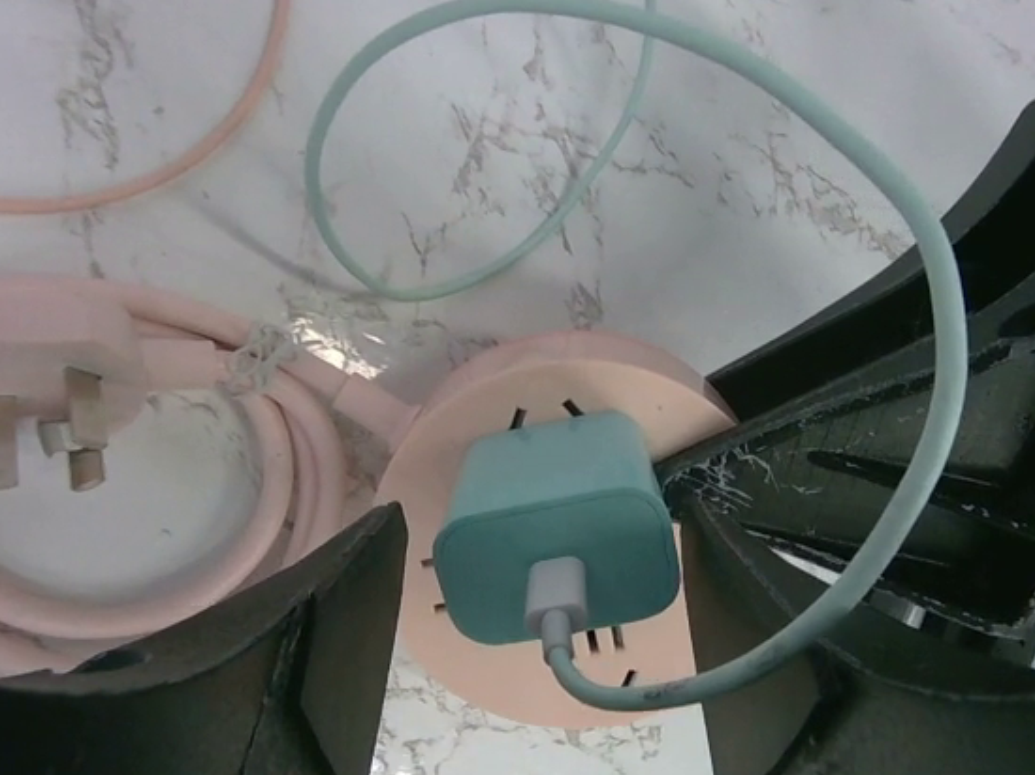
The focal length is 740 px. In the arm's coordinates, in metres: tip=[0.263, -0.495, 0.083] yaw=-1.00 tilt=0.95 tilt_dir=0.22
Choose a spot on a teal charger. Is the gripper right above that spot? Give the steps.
Teal charger: at (552, 490)
Going straight down, the gripper lands at: (541, 520)
Gap right in the picture ≈ -0.005 m
Gap up in the picture ≈ 0.008 m
Picture right, in the arm's axes = (cos(yaw), sin(yaw)) = (cos(-1.00), sin(-1.00)) = (0.540, -0.841)
Picture up, in the arm's axes = (-sin(yaw), cos(yaw)) = (0.841, 0.540)
Move = gap right × picture right + gap up × picture up = -0.005 × (0.540, -0.841) + 0.008 × (0.841, 0.540) = (0.004, 0.009) m
Target = tip + move = (0.263, -0.495) + (0.004, 0.009) = (0.267, -0.486) m
Distance to move = √(0.004² + 0.009²) = 0.010 m
Lined up (within 0.02 m)? 0.010 < 0.02, so yes
